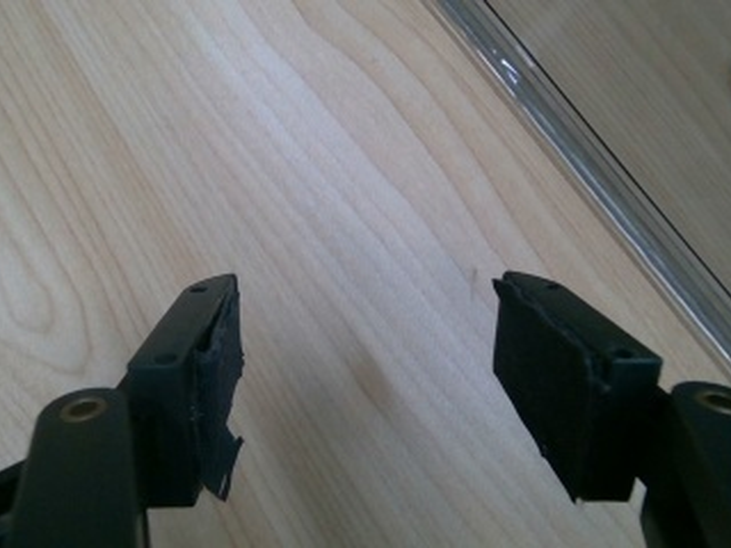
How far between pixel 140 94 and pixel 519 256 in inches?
4.84

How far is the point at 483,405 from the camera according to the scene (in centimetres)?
14.1

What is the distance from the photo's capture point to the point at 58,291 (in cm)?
11.9

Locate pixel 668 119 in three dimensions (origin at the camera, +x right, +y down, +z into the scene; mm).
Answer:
(110, -56, 188)

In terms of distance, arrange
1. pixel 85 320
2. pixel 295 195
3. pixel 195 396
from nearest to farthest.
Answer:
pixel 195 396 → pixel 85 320 → pixel 295 195

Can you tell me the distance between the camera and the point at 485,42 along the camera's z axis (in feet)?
0.575

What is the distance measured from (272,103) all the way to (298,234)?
0.139ft

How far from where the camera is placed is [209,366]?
7.4 cm

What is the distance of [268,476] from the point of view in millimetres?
121

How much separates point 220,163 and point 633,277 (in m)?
0.134

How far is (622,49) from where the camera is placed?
19.2 cm

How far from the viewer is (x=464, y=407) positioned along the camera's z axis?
0.139 m

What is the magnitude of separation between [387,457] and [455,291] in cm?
5.1

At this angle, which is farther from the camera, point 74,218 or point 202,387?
point 74,218

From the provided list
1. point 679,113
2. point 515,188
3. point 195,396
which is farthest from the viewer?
point 679,113

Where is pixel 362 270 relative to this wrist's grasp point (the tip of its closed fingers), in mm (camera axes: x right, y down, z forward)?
(-1, -7, 29)

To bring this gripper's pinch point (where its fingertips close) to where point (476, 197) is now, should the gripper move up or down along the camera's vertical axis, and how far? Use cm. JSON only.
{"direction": "up", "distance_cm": 3.0}

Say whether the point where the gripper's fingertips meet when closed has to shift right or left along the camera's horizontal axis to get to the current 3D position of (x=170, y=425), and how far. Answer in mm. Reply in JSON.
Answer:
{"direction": "left", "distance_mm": 27}

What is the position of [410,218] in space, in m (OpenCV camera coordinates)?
(0.013, -0.017, 0.150)

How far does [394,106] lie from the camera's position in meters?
0.160

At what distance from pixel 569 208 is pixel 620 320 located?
39mm

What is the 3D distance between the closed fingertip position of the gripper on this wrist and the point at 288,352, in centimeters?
3.1

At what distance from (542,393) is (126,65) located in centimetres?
13.9

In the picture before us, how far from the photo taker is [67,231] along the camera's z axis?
12.3 cm

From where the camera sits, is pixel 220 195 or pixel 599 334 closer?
pixel 599 334

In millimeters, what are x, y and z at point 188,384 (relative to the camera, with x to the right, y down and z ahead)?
(-25, 16, 68)
